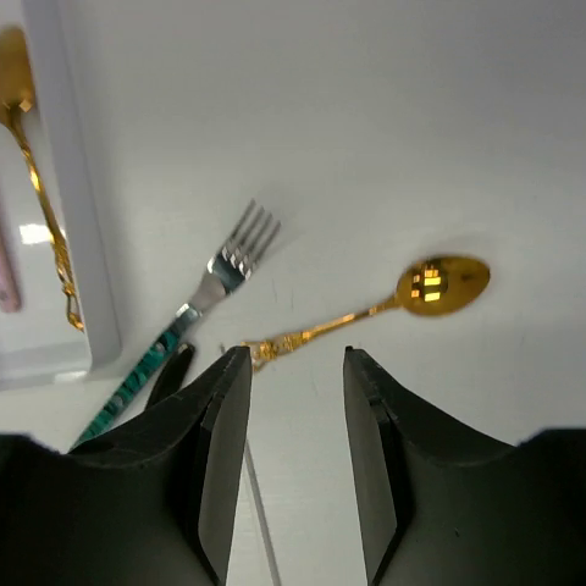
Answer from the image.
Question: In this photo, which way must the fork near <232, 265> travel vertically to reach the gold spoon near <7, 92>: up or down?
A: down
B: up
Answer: B

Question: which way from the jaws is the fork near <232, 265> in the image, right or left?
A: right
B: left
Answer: B

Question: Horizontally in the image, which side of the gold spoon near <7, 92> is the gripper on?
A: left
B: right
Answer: B

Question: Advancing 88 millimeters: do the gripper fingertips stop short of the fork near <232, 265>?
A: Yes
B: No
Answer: A

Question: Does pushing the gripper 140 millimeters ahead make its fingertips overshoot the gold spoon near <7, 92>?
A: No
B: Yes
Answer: A

